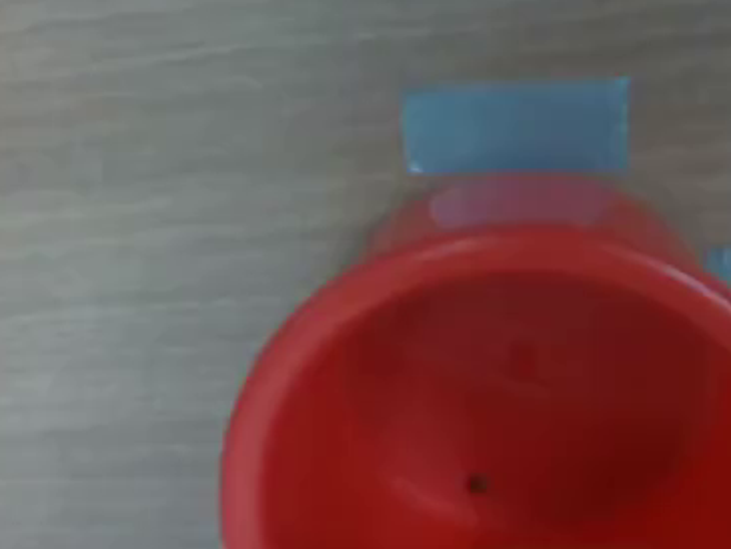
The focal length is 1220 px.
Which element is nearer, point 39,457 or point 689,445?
point 689,445

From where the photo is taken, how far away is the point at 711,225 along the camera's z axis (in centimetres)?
24.5

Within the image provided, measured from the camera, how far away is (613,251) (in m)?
0.17

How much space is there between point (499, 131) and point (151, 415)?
0.10 m

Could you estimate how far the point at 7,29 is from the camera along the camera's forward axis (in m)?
0.25

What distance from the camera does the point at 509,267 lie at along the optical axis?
17.5cm

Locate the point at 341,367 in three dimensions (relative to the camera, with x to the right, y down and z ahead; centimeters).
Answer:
(-0.5, 1.9, 24.7)

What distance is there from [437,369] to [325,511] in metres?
0.04

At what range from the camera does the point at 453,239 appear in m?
0.18

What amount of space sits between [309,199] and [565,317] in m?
0.06

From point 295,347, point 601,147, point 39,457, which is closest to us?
point 295,347

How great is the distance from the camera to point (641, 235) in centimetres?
19.8

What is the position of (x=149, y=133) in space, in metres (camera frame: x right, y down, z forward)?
(-0.045, -0.030, 0.253)

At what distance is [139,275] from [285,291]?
3.2cm

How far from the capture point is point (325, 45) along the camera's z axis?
24.3cm

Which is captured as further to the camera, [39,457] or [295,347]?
[39,457]

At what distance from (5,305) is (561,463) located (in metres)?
0.13

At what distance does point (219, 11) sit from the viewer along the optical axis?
0.24 metres

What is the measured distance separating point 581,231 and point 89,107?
0.12m

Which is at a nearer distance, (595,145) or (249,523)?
(249,523)

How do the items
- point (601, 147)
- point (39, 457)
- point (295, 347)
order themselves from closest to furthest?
point (295, 347), point (601, 147), point (39, 457)

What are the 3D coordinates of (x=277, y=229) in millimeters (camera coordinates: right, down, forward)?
(-19, -10, 257)

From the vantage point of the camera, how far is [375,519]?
247mm
